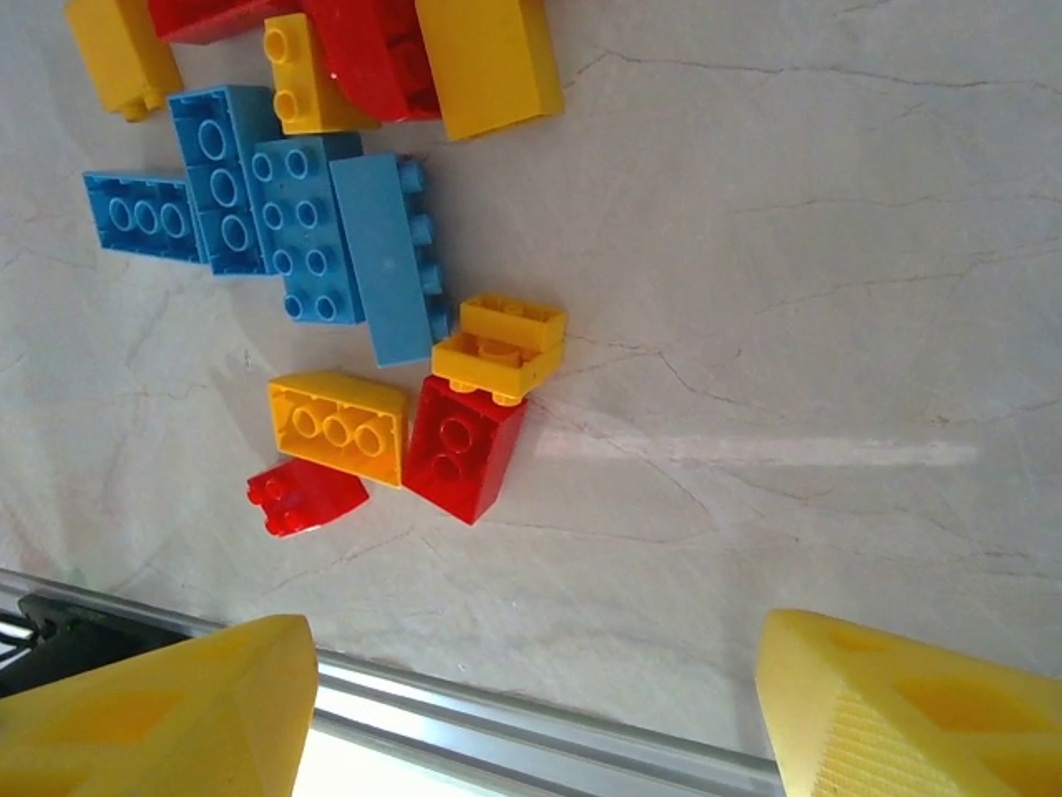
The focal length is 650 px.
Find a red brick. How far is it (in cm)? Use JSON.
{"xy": [465, 449], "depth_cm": 22.5}
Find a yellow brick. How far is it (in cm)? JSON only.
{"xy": [337, 427], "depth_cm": 25.5}
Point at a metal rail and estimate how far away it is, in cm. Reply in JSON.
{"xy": [498, 731], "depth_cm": 31.3}
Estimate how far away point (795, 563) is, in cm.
20.8
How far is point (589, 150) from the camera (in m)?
0.189
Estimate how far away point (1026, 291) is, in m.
0.154
